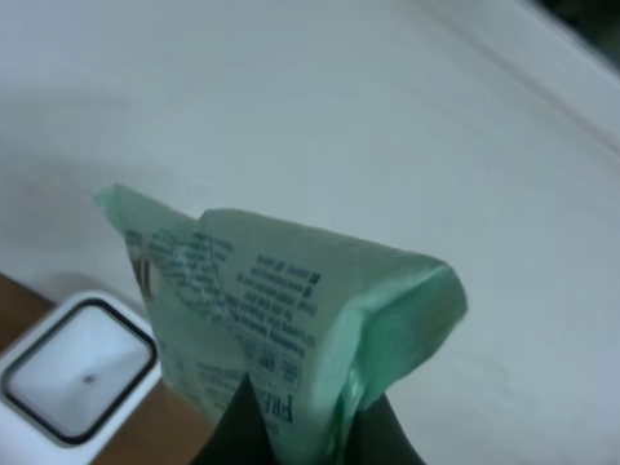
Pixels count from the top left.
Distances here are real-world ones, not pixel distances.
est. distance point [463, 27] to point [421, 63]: 2.5 cm
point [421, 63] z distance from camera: 21.7 cm
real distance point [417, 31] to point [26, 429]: 32.5 cm
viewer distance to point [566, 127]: 22.0 cm
